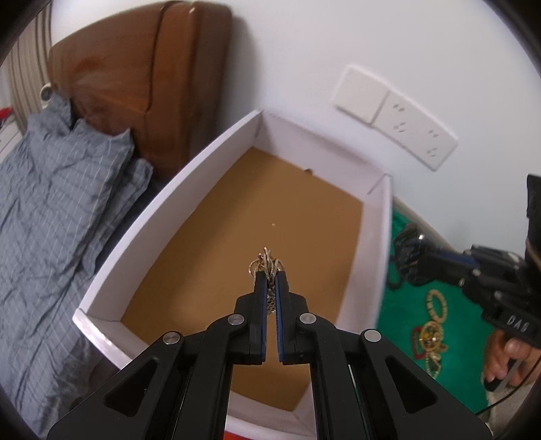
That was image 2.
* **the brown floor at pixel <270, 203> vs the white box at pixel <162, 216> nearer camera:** the white box
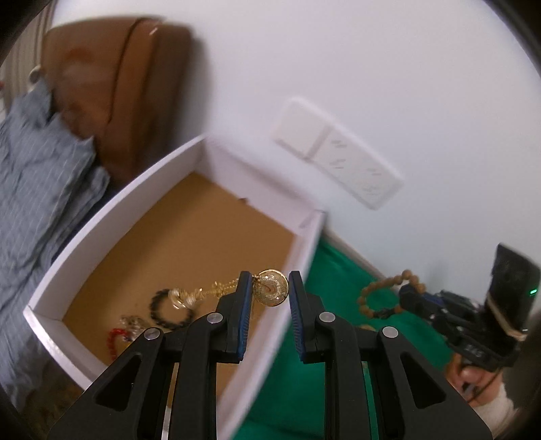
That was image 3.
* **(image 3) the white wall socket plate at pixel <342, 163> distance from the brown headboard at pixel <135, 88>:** 428 millimetres
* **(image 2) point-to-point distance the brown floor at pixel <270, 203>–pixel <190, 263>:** 181 millimetres
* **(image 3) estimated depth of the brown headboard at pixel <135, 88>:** 275 millimetres
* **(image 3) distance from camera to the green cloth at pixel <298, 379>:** 311 millimetres
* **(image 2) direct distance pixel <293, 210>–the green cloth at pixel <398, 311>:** 301 millimetres
